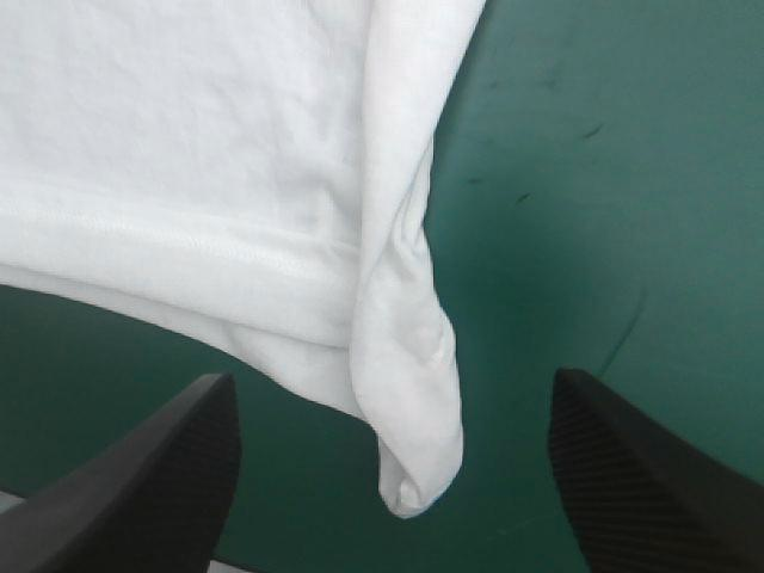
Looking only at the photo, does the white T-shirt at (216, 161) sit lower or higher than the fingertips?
Higher

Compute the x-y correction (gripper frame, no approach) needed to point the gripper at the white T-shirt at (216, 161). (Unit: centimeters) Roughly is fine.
Left 7 cm; up 3 cm

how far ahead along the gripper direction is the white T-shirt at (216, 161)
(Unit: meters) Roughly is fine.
Roughly 0.13 m

